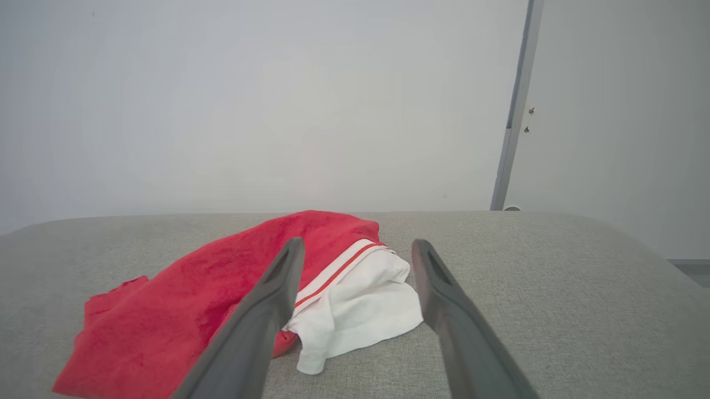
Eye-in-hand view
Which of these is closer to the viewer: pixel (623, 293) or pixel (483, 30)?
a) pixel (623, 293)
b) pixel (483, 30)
a
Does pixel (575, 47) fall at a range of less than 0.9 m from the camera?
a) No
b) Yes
b
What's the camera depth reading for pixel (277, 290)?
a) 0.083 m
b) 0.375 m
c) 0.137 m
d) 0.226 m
a
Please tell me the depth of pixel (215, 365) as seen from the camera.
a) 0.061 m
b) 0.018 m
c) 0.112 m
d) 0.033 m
a
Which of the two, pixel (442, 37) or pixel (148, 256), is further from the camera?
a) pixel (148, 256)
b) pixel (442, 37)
b
